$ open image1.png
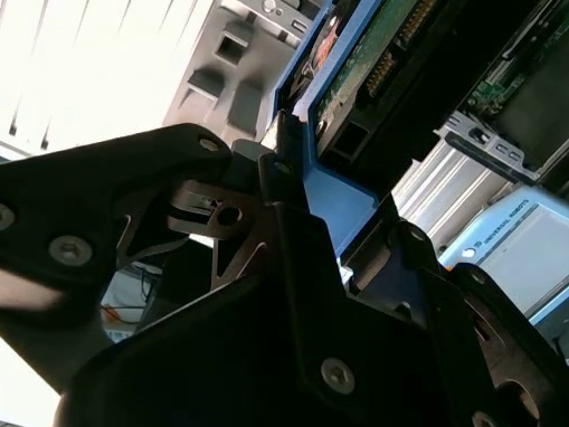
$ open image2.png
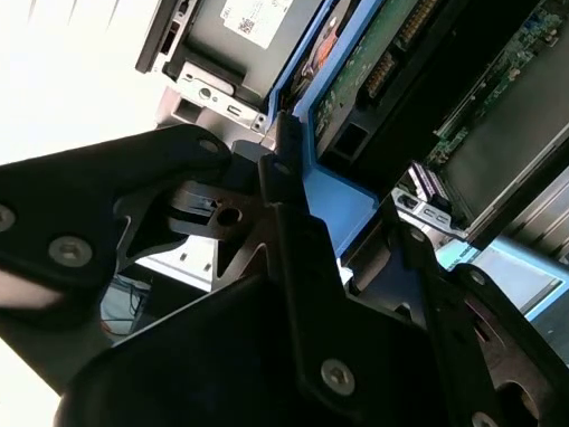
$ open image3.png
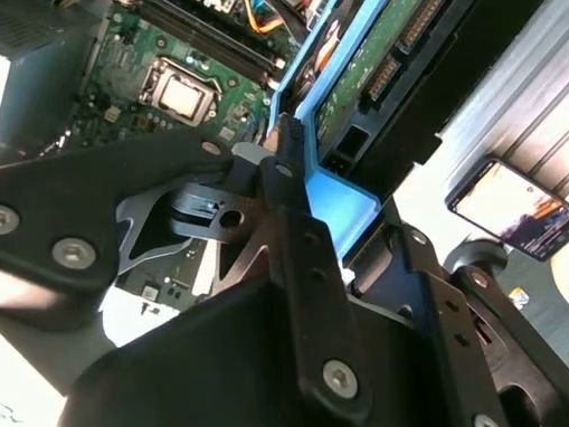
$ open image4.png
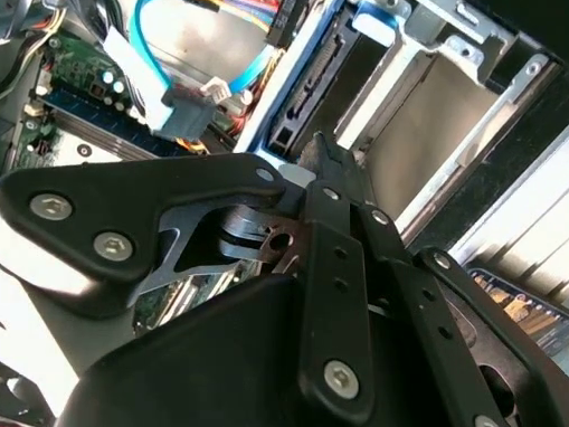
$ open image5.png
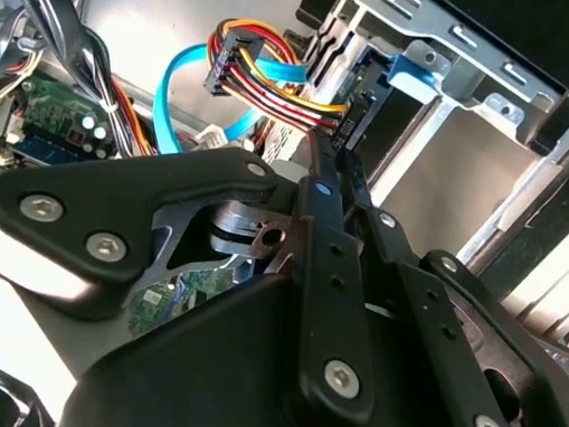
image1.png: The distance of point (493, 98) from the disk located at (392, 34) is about 44.5 cm.
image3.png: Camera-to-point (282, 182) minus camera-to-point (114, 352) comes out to 5.0 cm.
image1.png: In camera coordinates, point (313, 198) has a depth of 13.6 cm.
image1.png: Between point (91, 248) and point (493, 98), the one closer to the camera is point (91, 248).
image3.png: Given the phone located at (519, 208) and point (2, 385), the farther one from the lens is the phone located at (519, 208).
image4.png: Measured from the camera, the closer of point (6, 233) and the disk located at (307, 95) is point (6, 233).
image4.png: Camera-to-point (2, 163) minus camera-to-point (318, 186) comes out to 25.6 cm.
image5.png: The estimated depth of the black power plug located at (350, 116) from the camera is 16.1 cm.
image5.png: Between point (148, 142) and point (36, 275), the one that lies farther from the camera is point (148, 142).
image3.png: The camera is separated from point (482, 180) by 47.6 cm.
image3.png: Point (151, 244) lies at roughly 10.1 cm from the camera.
